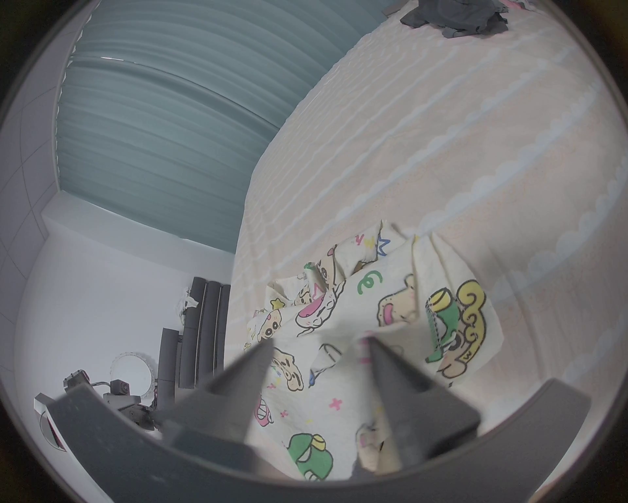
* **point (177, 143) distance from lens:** 103 centimetres
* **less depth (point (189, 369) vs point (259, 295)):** point (259, 295)
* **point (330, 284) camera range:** 15 centimetres
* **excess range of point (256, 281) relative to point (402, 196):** 24 centimetres
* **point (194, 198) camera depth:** 149 centimetres
